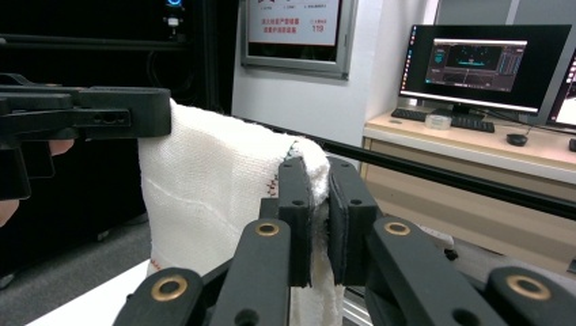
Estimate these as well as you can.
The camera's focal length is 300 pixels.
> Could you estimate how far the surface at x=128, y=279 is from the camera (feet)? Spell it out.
two feet
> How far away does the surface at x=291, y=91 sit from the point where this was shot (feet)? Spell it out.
five feet
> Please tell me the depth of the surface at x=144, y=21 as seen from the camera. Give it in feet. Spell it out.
four feet
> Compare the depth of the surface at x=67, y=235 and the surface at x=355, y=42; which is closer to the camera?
the surface at x=355, y=42
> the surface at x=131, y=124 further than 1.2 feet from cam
no
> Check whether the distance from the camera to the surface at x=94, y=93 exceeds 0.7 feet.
no
